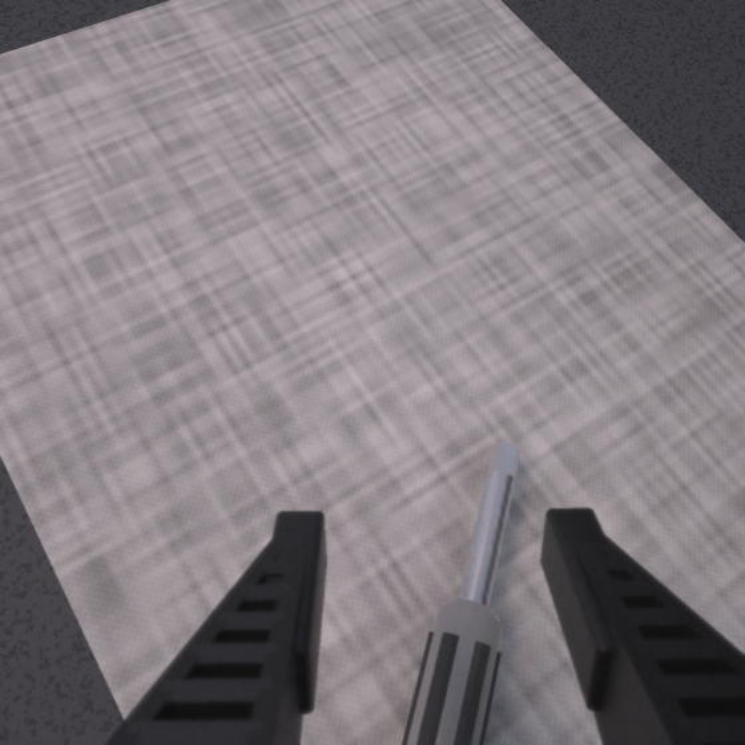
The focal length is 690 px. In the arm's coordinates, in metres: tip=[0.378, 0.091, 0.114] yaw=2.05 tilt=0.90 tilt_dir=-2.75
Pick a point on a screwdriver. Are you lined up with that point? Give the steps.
Screwdriver: at (467, 629)
Where the gripper would land if lowered straight down: (386, 597)
Offset right in the image ~ 0.019 m
Offset up in the image ~ -0.011 m
Image right, in the arm's axes = (cos(yaw), sin(yaw)) = (cos(2.05), sin(2.05)) = (-0.461, 0.887)
Image up, in the arm's axes = (-sin(yaw), cos(yaw)) = (-0.887, -0.461)
Move = offset right * image right + offset up * image up = 0.019 * (-0.461, 0.887) + (-0.011) * (-0.887, -0.461) = (0.001, 0.022) m
New position = tip + move = (0.378, 0.091) + (0.001, 0.022) = (0.379, 0.113) m
Distance to move = sqrt(0.001**2 + 0.022**2) = 0.022 m
Lined up (within 0.02 m)? 0.022 >= 0.02, so no
